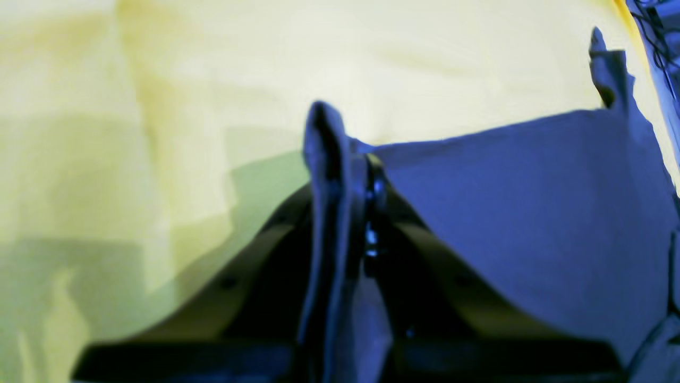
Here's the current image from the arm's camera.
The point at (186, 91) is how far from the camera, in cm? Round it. 13 cm
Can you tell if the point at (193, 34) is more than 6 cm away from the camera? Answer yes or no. yes
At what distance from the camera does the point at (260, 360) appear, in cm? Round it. 4 cm
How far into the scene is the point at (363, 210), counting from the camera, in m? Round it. 0.10 m
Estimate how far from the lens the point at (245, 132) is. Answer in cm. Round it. 13 cm
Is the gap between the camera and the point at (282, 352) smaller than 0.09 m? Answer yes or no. yes
